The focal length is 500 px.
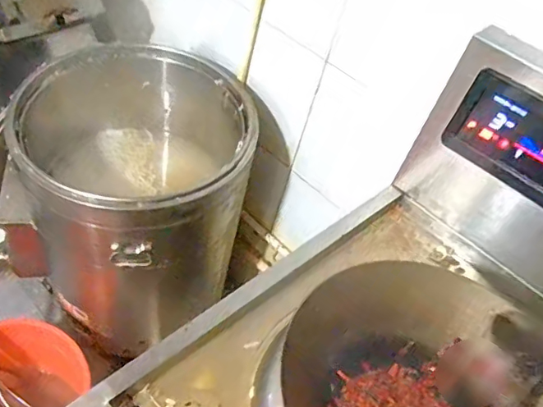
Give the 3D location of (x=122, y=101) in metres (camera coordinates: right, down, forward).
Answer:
(-0.415, -0.282, 1.381)

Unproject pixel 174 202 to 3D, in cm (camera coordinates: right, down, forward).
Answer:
(-19.8, -0.2, 100.1)

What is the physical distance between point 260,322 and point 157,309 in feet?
2.281

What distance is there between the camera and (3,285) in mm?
1518

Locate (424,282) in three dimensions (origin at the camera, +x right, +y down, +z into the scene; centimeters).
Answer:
(22.2, 12.1, 78.0)

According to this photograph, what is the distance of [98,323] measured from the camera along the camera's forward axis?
1394mm

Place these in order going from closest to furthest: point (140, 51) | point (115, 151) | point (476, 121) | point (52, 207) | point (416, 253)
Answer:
point (476, 121) → point (416, 253) → point (52, 207) → point (140, 51) → point (115, 151)

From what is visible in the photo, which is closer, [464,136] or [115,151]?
[464,136]

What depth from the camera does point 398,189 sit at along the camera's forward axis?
1053 mm

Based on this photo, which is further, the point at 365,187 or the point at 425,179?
the point at 365,187

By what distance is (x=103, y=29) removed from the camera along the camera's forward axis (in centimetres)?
166.8

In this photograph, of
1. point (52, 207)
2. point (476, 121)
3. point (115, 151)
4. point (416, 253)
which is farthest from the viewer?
point (115, 151)

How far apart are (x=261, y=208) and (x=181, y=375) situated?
783 mm

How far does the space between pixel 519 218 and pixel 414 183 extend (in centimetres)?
19.0

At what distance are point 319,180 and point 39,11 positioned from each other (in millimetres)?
829

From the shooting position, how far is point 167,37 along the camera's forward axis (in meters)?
1.637

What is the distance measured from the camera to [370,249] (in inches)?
38.36

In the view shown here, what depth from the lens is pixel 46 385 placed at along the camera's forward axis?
1.245 m

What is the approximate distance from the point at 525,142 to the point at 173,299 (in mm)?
932

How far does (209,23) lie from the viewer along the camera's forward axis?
5.370 ft

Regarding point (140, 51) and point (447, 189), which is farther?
point (140, 51)

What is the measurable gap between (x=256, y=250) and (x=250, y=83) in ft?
1.621

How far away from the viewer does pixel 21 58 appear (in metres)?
1.525
